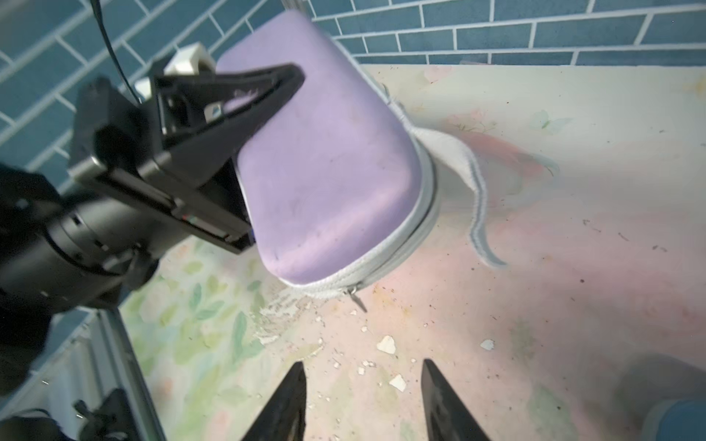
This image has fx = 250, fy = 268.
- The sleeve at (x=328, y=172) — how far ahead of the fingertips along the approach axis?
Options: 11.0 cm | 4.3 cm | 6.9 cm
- 4.3 cm
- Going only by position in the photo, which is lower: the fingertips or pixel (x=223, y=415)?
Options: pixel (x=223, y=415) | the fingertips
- pixel (x=223, y=415)
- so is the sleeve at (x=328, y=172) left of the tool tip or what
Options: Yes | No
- Yes
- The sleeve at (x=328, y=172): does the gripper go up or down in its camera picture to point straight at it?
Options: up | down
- up
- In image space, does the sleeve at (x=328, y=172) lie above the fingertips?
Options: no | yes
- yes
